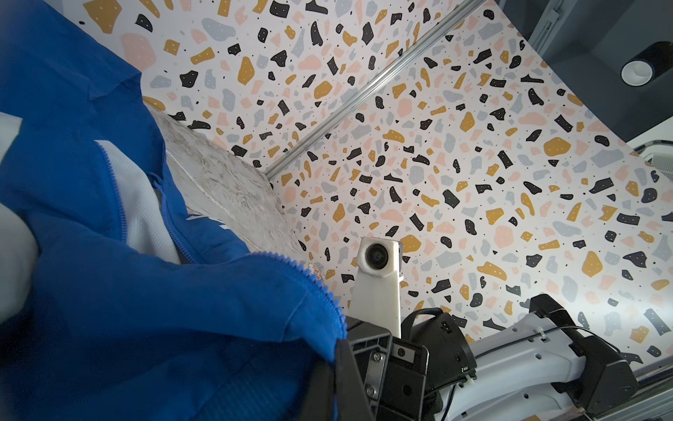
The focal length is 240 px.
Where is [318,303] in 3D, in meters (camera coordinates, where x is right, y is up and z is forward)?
(-0.005, -0.030, 0.093)

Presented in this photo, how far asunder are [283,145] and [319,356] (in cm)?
83.8

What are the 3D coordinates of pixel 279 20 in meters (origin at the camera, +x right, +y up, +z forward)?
(-0.118, 0.418, 0.522)

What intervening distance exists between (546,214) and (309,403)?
0.880 m

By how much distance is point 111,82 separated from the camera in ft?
1.195

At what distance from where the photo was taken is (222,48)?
507 mm

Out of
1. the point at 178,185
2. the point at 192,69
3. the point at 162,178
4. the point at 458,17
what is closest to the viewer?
the point at 162,178

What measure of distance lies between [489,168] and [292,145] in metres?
0.662

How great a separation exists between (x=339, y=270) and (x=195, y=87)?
61.4 cm

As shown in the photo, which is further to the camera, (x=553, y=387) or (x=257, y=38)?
(x=257, y=38)

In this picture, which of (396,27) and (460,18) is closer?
(396,27)

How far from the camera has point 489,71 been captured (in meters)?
0.753

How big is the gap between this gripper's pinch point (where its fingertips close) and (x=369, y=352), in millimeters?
90

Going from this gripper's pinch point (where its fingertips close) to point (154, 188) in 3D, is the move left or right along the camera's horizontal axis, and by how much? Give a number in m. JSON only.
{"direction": "left", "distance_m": 0.245}

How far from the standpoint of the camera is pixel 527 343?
0.276 metres

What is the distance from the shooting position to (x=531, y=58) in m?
0.727

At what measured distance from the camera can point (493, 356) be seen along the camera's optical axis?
0.277m

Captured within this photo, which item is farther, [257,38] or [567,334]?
[257,38]

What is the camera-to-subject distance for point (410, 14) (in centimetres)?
69.0

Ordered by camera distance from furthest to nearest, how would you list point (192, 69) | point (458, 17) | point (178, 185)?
1. point (458, 17)
2. point (192, 69)
3. point (178, 185)

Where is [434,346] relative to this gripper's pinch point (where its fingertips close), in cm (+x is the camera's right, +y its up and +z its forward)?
(10.4, -6.7, 14.4)

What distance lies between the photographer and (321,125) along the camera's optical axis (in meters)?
0.859

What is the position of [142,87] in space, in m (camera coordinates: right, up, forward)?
(-0.388, 0.258, 0.482)

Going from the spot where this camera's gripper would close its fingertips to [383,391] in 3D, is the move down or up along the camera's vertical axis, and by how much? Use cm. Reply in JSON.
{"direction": "down", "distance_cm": 6.6}

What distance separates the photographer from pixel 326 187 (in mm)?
857

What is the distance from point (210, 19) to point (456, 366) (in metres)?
0.654

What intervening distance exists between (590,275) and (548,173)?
0.277 meters
